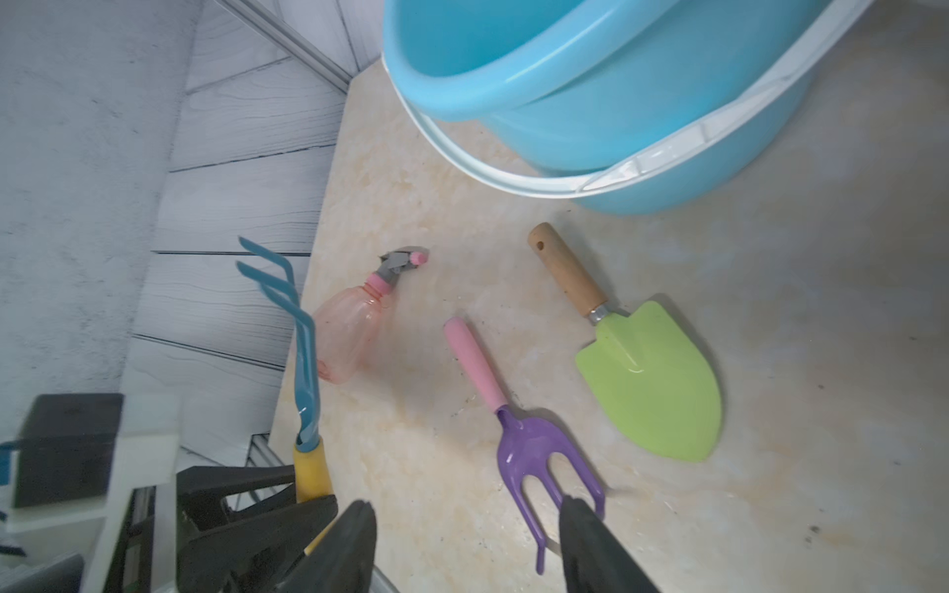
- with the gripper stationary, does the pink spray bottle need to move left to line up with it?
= No
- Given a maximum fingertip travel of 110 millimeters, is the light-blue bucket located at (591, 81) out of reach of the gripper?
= Yes
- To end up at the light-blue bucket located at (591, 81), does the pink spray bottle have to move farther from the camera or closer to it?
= closer
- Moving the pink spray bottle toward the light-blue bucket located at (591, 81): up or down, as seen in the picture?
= up
